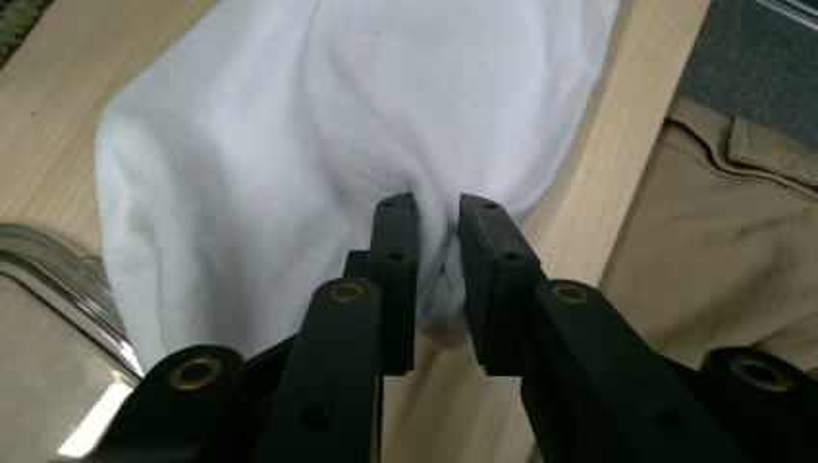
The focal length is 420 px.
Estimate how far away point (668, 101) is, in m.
0.13
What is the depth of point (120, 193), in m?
0.09
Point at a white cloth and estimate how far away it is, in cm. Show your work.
Location: (319, 107)
Endpoints: (99, 184), (548, 184)
Size in pixels = 548 - 99 = 449 px
Actual size ~ 10.5 cm
Depth = focal length * actual size / size in pixels = 420 * 10.5 / 449 = 9.8 cm
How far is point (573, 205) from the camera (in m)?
0.12
